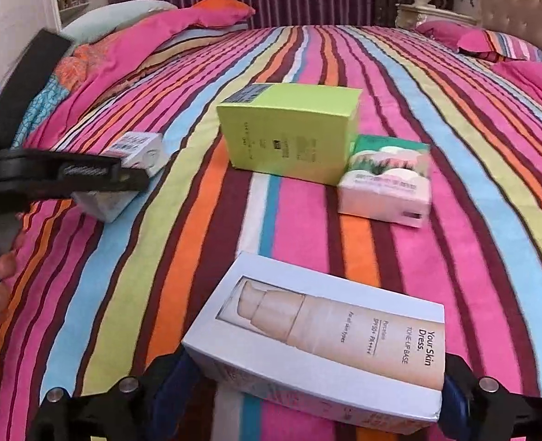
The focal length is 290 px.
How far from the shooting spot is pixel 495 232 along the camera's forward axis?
0.456ft

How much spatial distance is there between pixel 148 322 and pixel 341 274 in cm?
10.7

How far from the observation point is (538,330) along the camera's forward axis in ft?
0.294

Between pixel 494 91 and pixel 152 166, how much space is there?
0.534m

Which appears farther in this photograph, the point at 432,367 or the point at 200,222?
the point at 200,222

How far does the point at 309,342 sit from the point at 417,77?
448 mm

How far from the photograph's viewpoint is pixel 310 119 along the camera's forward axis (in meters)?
0.162

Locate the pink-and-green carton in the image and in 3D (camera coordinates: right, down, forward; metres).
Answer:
(388,187), at (0.064, -0.019, 0.147)

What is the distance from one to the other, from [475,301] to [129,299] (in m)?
0.191

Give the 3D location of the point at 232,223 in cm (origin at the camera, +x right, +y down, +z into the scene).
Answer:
(-2.4, 0.1, 17.8)

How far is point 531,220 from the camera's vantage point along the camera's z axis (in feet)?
0.461

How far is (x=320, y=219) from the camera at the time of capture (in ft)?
0.552

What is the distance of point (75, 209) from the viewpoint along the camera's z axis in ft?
0.755

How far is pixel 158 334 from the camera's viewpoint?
5.11 inches

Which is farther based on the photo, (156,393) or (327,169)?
(327,169)

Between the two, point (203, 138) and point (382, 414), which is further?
point (203, 138)

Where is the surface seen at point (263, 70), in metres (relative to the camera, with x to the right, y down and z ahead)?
(-0.019, -0.251, 0.429)

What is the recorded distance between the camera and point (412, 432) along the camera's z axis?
7.0cm
